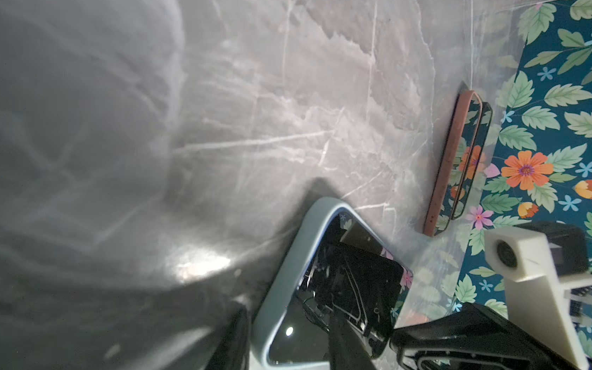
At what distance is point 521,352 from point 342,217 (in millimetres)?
162

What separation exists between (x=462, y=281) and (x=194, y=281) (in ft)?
2.695

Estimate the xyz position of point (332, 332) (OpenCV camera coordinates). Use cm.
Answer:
(1.3, 4.9, 8.3)

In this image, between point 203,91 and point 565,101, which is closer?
point 203,91

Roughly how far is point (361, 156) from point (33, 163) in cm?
12.6

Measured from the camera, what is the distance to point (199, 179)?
0.070 metres

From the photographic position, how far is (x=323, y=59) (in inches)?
3.78

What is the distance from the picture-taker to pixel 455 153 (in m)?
0.247

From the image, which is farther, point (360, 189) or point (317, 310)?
point (360, 189)

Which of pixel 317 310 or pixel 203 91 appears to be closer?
pixel 203 91

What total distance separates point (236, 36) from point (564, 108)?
78.2 centimetres

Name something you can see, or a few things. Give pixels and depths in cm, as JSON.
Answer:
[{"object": "light-blue case", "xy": [288, 268], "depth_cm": 10.0}]

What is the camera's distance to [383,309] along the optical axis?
145mm

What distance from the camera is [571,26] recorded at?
1.739 ft

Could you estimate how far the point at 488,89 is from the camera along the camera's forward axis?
1.185 ft

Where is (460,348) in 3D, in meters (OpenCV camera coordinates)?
(0.116, 0.108, 0.167)

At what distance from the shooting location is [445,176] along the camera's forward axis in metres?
0.253

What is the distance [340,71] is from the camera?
0.345 feet
